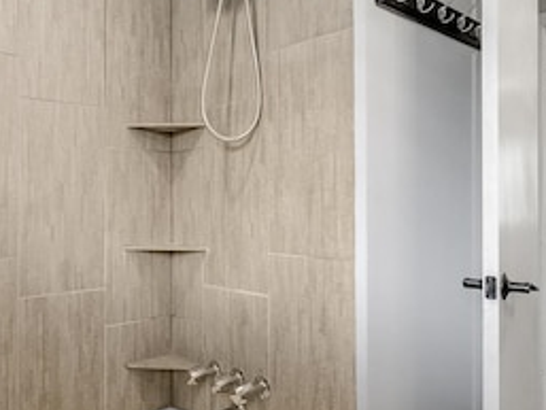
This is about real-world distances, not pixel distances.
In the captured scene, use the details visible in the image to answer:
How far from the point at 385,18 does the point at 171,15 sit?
0.81 m

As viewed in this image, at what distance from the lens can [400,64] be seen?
5.44 ft

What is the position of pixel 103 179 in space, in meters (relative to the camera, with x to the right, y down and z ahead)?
(-0.58, -0.08, 1.77)

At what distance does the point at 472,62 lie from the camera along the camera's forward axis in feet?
6.75

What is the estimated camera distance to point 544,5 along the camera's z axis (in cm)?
296

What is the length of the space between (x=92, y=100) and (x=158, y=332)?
0.84 meters

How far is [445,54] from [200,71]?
0.79 meters

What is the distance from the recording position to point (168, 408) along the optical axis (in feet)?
6.44

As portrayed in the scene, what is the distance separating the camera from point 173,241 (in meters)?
1.96

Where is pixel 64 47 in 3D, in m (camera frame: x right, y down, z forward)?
(-0.67, -0.49, 1.66)

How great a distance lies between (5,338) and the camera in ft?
4.95

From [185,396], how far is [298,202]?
848 mm

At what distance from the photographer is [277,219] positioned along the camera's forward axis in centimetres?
169

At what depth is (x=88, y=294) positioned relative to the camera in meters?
1.72

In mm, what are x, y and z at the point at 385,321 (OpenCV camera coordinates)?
(287, 326, 1599)

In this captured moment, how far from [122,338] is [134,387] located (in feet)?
0.61

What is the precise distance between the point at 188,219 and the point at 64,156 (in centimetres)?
48

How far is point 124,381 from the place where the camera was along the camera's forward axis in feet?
5.99
